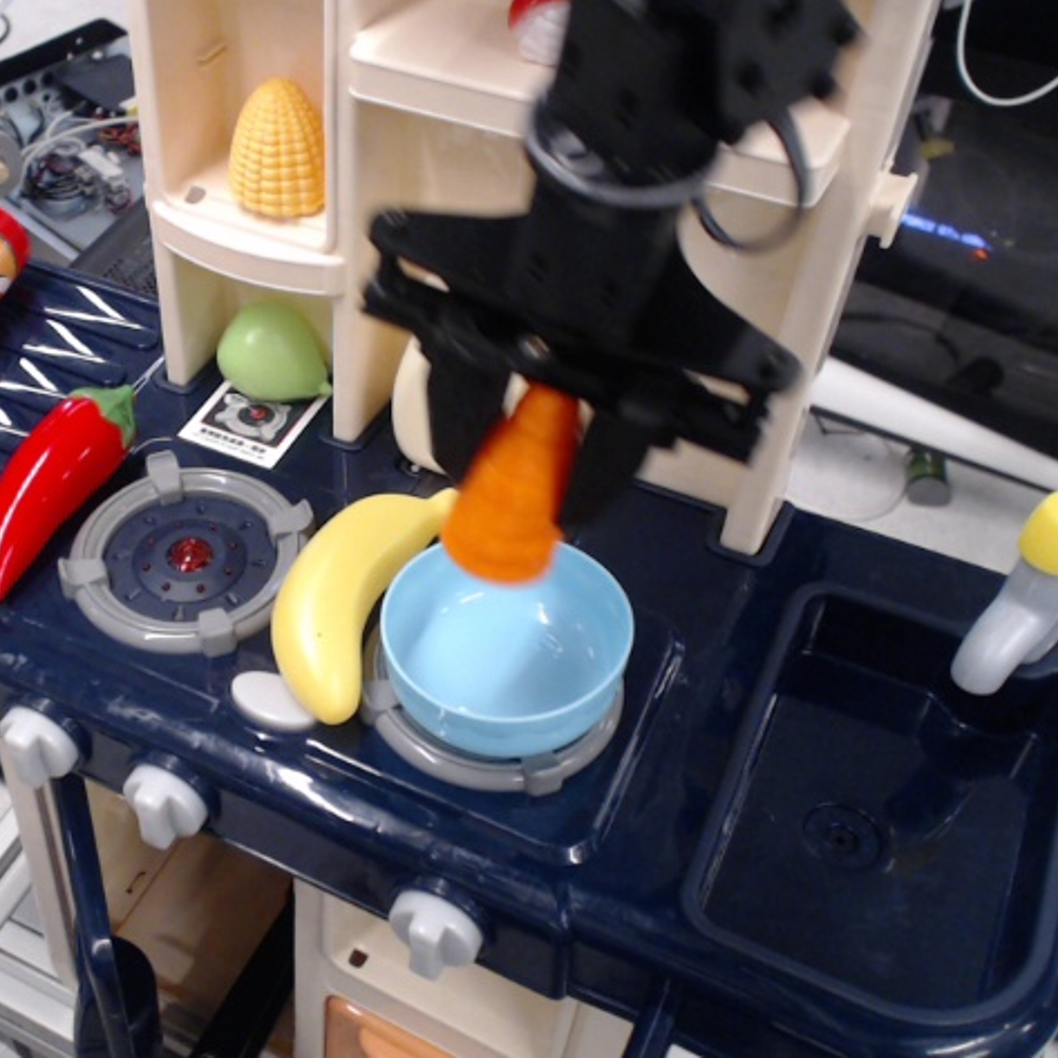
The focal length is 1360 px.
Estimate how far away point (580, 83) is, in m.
0.264
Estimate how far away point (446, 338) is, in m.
0.320
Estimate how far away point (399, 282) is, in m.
0.333
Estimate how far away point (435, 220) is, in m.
0.321
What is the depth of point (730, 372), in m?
0.300
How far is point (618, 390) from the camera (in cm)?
31.8
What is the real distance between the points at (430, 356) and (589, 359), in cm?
3.8
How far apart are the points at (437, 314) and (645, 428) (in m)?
0.056
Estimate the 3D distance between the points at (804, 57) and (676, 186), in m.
0.032
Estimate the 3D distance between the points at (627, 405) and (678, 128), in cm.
7.1
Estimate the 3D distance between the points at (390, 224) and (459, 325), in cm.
2.9
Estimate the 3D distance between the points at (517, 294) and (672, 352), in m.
0.036
